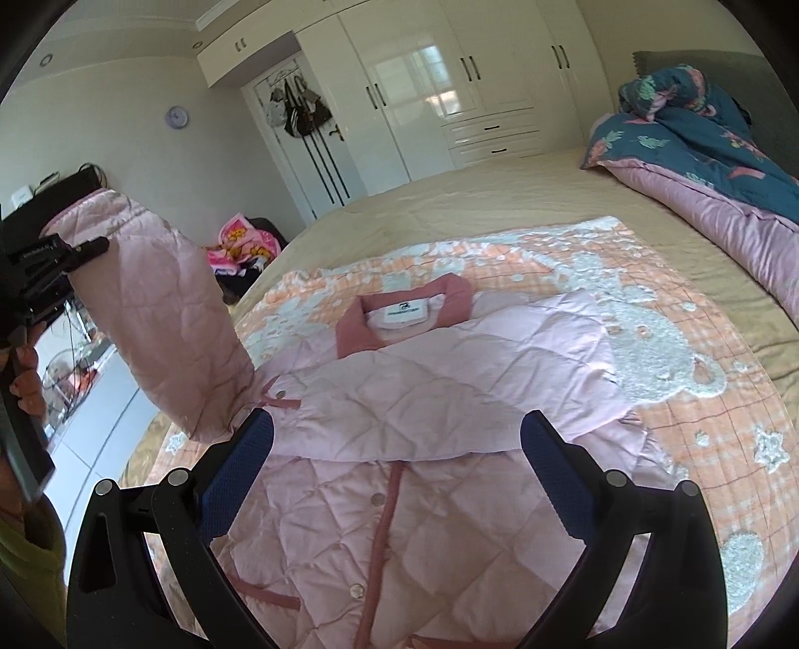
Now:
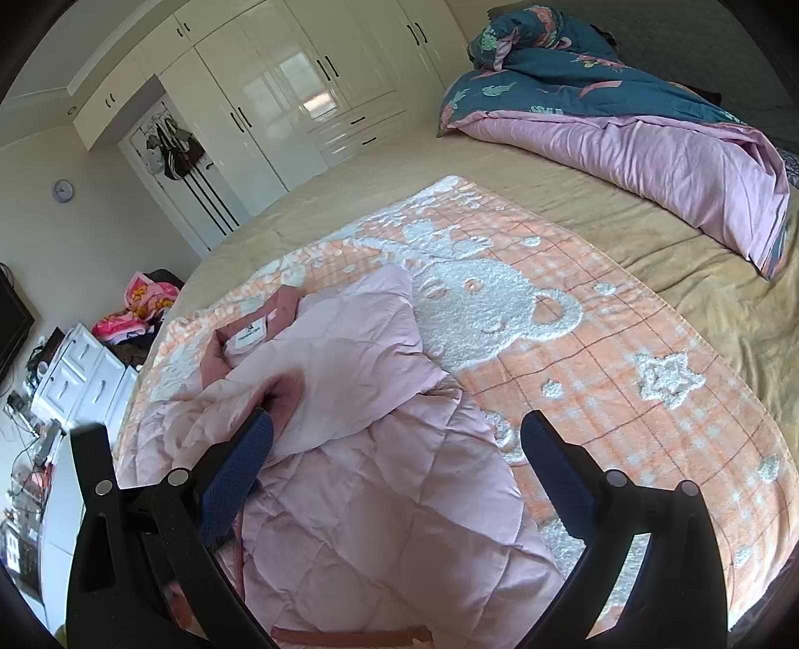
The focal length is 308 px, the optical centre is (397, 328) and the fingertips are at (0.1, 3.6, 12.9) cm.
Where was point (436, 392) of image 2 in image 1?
[628, 421]
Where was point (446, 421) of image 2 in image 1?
[640, 448]
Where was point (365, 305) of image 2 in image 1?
[571, 324]
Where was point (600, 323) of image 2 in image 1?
[737, 393]
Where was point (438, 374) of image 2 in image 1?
[628, 405]
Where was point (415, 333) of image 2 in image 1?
[613, 363]
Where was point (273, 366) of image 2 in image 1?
[458, 355]
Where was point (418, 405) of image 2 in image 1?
[617, 429]
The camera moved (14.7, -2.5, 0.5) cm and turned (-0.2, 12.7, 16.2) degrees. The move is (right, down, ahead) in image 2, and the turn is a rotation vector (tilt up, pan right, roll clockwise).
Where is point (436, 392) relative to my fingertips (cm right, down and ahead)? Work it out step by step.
Match in image 1: (628, 421)
Lens distortion: too large to triangulate
Estimated depth ≈ 25.8 cm
Right of the camera = (x − centre x) × depth / focal length = (436 − 397) × 25.8 / 308 = 3.3 cm
Down from the camera = (y − centre y) × depth / focal length = (392 − 328) × 25.8 / 308 = 5.4 cm
From the fingertips = (right, down, depth) − fingertips = (3.3, 5.4, 25.8) − (0.1, 3.6, 12.9) = (3.2, 1.8, 12.9) cm
Between the fingers? no
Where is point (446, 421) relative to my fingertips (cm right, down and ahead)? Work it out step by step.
Match in image 1: (640, 448)
Lens distortion: too large to triangulate
Estimated depth ≈ 22.7 cm
Right of the camera ≈ 3.8 cm
Down from the camera ≈ 7.2 cm
From the fingertips = (right, down, depth) − fingertips = (3.8, 7.2, 22.7) − (0.1, 3.6, 12.9) = (3.7, 3.6, 9.8) cm
Between the fingers? no
